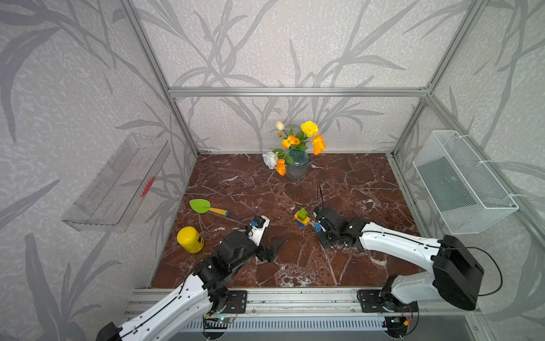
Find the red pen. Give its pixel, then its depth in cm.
(146, 188), 68.2 cm
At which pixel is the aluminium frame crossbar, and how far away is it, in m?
(171, 93), 0.950 m
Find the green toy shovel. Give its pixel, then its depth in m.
(200, 206), 1.004 m
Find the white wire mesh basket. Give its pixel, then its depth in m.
(472, 208), 0.619 m
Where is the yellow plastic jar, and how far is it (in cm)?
(188, 237), 79.9 cm
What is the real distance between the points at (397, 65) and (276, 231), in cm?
88.7
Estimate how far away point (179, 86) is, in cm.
95.2
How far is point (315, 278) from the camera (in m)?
0.809
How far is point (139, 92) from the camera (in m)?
0.808
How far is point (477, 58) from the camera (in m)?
0.742
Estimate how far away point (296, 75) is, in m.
0.927
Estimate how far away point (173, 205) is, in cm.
105.0
